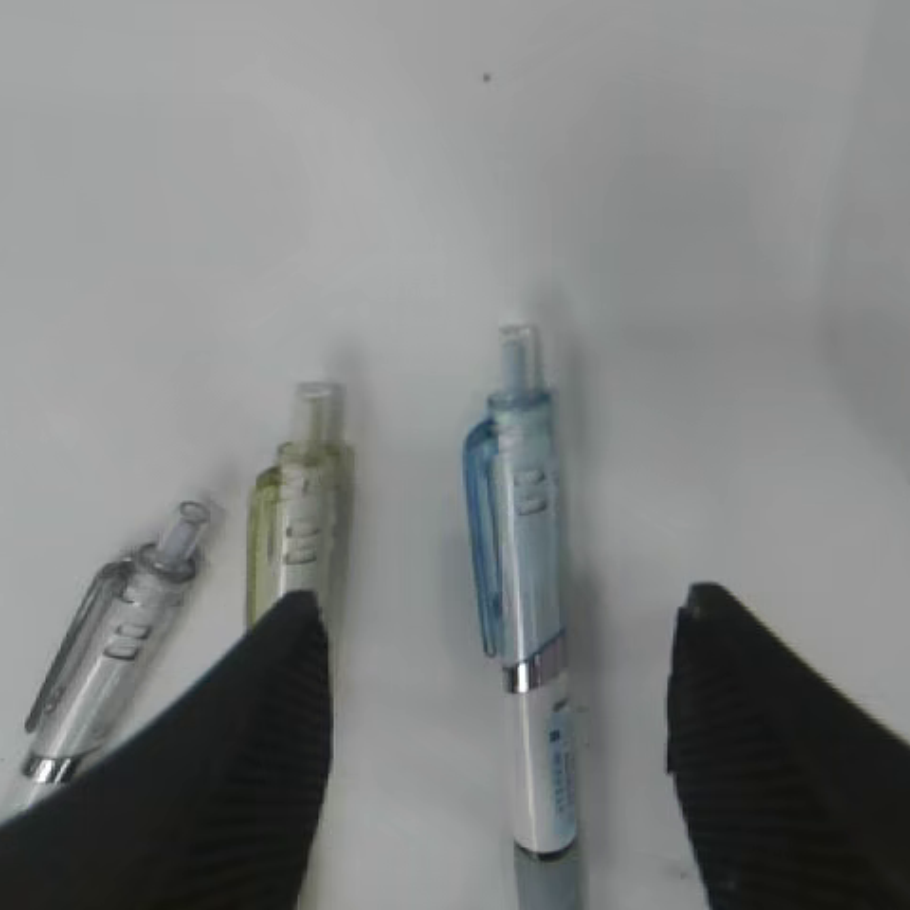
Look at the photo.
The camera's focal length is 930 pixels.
To move the grey pen at (133, 596) onto the spot where the blue pen at (512, 497) is, which way and how far in camera left/right, up/down and forward/back? (Unit: m) Use signs: + is right and down and forward. Answer in JSON.
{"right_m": 0.067, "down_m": -0.018, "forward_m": -0.008}
Which direction, right or left, gets the grey pen at (133, 596) over to the blue clip? Answer in JSON.
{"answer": "right"}
To put the grey pen at (133, 596) at the blue clip, which way in the frame must it move? Answer with up or down. Answer in JSON.
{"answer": "up"}
Does pushing the gripper 0.09 metres ahead make its fingertips overshoot the blue clip? Answer in JSON.
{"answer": true}
